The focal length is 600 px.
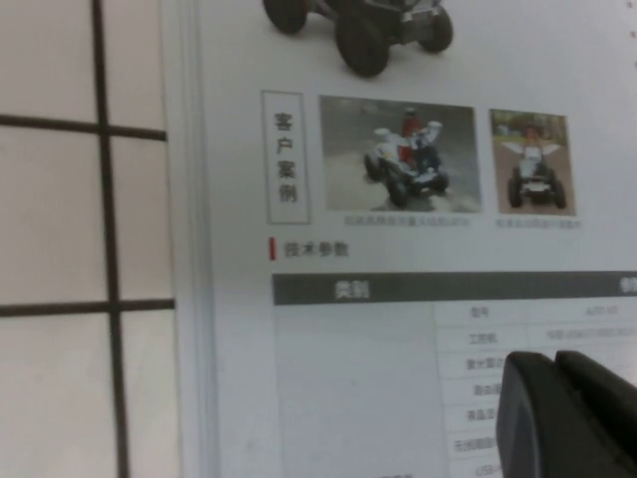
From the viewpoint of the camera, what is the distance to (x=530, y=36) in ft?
0.782

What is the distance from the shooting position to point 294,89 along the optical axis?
195 mm

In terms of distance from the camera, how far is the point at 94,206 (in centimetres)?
16.4

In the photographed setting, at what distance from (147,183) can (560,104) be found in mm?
162

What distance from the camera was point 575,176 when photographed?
0.232 metres

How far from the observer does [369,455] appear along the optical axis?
0.596 feet

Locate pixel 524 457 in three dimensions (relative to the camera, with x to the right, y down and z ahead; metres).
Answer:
(0.033, 0.033, 0.096)

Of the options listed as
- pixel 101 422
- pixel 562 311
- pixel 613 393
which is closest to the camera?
pixel 613 393

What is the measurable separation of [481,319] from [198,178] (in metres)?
0.104

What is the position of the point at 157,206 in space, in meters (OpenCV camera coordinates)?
(-0.045, -0.012, 0.171)

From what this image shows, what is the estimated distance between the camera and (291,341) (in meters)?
0.178

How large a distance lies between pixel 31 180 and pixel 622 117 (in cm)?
22.2

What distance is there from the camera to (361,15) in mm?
208

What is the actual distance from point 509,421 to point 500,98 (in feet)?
0.493

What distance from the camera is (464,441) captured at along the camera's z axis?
193 millimetres

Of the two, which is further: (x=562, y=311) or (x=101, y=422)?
(x=562, y=311)

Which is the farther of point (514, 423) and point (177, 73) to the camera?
point (177, 73)

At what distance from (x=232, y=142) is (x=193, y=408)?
79mm

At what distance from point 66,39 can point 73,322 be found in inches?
3.06

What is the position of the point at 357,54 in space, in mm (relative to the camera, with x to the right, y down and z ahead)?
(15, -66, 206)

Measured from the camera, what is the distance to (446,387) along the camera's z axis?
194 mm

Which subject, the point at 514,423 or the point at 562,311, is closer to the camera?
the point at 514,423

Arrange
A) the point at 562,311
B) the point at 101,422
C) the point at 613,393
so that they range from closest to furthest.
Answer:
the point at 613,393 → the point at 101,422 → the point at 562,311
